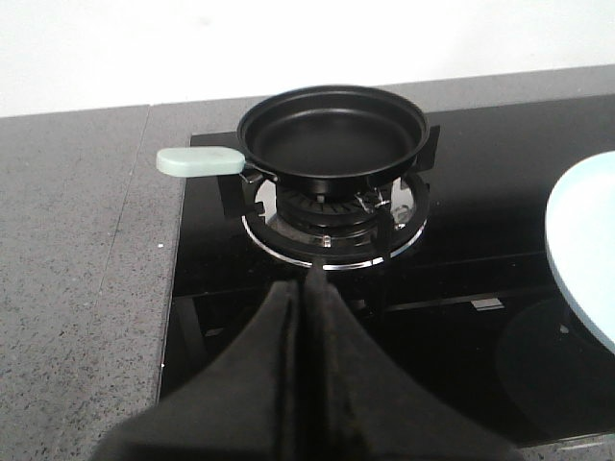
**Would you say the point at (490, 402) lies more than 600mm from where the camera is? Reply YES or NO.**
NO.

**Is the point at (74, 294) at a shallower depth than the point at (110, 204)? Reply YES or NO.**
YES.

**For this image, determine the depth of the point at (261, 128). Give it in mm. No need to be exact. Number only.**
442

